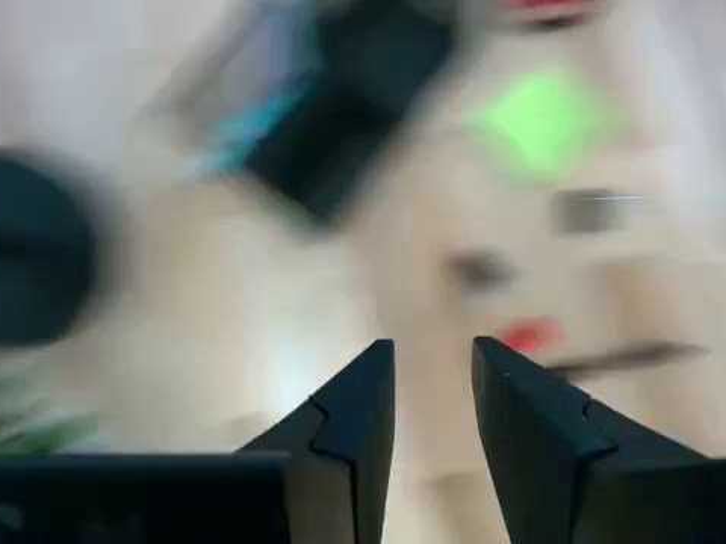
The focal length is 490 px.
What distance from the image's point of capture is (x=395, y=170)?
15.04 inches

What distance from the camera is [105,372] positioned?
38.1 centimetres

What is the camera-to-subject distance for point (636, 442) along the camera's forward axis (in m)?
0.059

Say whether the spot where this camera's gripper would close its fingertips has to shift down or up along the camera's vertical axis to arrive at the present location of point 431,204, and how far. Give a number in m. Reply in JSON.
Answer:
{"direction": "up", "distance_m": 0.072}

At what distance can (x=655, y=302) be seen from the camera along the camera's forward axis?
14.10 inches

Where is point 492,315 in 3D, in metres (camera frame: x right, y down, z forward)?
(0.098, 0.033, 0.365)

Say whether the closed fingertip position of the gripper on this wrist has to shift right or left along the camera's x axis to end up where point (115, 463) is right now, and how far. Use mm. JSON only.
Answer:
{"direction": "left", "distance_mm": 35}

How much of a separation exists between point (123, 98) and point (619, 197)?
40.1 centimetres

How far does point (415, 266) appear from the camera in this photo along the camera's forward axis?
1.223 feet

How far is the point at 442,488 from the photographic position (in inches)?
13.94

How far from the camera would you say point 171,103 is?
1.315 feet

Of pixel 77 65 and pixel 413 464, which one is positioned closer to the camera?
pixel 413 464

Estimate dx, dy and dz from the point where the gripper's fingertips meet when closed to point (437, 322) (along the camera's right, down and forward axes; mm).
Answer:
(40, 18, 258)

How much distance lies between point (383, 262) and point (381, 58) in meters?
0.162

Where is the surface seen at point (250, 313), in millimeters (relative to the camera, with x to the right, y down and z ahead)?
(-85, 32, 378)

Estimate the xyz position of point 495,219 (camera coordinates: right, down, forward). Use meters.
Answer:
(0.103, -0.040, 0.373)

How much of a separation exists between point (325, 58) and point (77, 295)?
257 millimetres

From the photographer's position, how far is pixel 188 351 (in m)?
0.378

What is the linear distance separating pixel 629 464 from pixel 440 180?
0.340m

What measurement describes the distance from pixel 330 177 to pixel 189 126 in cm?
12.2

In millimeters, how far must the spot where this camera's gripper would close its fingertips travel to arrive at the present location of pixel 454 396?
267

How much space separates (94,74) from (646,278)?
1.530ft

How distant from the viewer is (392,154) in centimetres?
38.3
